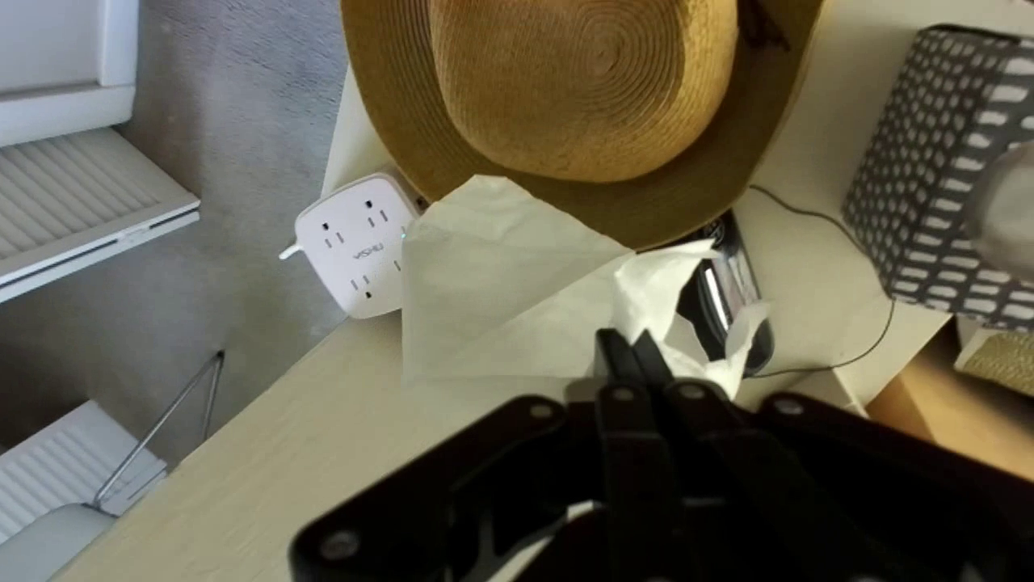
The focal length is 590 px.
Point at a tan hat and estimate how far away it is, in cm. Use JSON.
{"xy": [604, 99], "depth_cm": 30.2}
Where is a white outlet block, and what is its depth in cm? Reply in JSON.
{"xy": [350, 229], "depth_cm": 44.7}
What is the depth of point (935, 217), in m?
0.26
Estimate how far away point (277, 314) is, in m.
1.45
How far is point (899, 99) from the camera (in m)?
0.34
